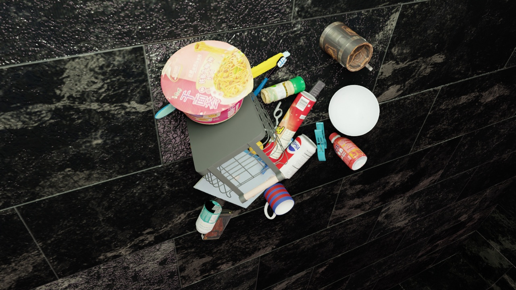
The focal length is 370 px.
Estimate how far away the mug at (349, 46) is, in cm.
90.2
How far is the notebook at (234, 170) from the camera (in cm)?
111.9
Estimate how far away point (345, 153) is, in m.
1.124
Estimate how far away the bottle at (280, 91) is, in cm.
93.5
